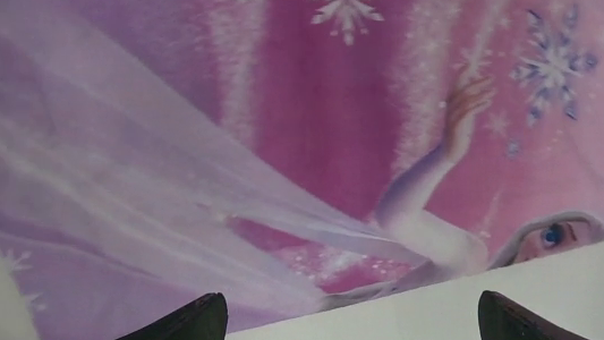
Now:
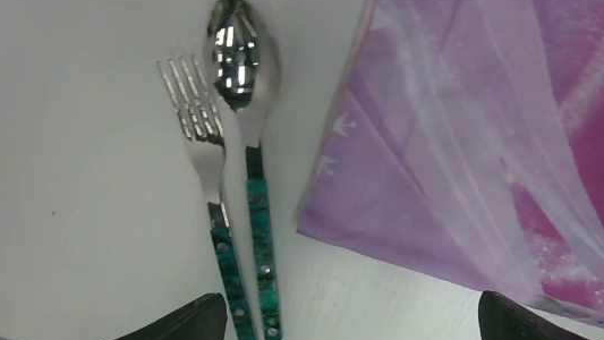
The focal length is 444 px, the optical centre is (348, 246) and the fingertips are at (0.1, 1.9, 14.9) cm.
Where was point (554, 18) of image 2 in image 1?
[154, 47]
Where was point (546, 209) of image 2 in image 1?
[274, 223]
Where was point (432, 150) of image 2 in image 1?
[125, 232]
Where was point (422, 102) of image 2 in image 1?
[83, 195]
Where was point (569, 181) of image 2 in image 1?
[280, 188]
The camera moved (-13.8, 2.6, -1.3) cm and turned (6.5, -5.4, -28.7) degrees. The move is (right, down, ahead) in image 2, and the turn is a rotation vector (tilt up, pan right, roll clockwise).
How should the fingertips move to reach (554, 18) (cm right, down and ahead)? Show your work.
Match in image 1: (154, 47)
Lens distortion: small
Corrected for the turn = (154, 47) rotated by (-6.5, 5.4, 28.7) degrees = (306, 54)
Shift in x = 306 - 554 = -248 px
Pixels from centre = 306 - 348 = -42 px
Depth = (focal length × move right - pixels from centre × move ahead) / shift = (444 × (-13.8) - (-42) × (-1.3)) / (-248) = (-6127.2 - 54.6) / (-248) = -6181.8 / (-248) = 24.9 cm
Right of the camera ≈ 11.8 cm
Down from the camera ≈ -13.0 cm
From the fingertips = (right, down, depth) - fingertips = (11.8, -13.0, 24.9) - (0.1, 1.9, 14.9) = (11.7, -14.9, 10.0) cm
Would the fingertips close on that exact spot? no
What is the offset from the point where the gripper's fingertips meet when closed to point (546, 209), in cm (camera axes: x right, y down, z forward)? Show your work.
Match in image 1: (274, 223)
Lens distortion: small
Corrected for the turn = (274, 223) rotated by (-6.5, 5.4, 28.7) degrees = (323, 249)
Shift in x = 323 - 546 = -223 px
Pixels from centre = 323 - 348 = -25 px
Depth = (focal length × move right - pixels from centre × move ahead) / shift = (444 × (-13.8) - (-25) × (-1.3)) / (-223) = (-6127.2 - 32.5) / (-223) = -6159.7 / (-223) = 27.6 cm
Right of the camera = (x - centre x) × depth / focal length = (546 - 348) × 27.6 / 444 = 12.3 cm
Down from the camera = (y - centre y) × depth / focal length = (209 - 246) × 27.6 / 444 = -2.3 cm
From the fingertips = (right, down, depth) - fingertips = (12.3, -2.3, 27.6) - (0.1, 1.9, 14.9) = (12.2, -4.2, 12.7) cm
Would the fingertips close on that exact spot? no
